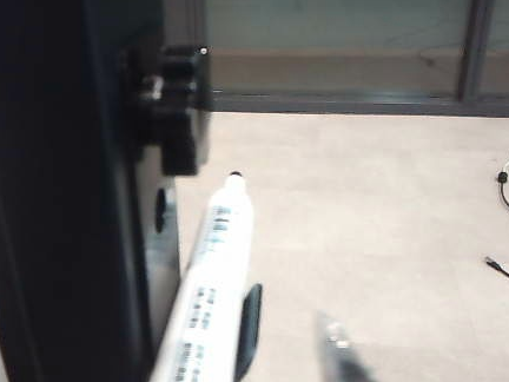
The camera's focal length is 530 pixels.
Where is the pen located at 206,311 left-right relative to the gripper fingers, and how far? Answer in inches. Digits only. Positive means right.
=> 0.4
Is the pen located at 206,311 beyond where the jaws end up after a 0.9 in advance along their pointing direction? (Y/N)
=> N
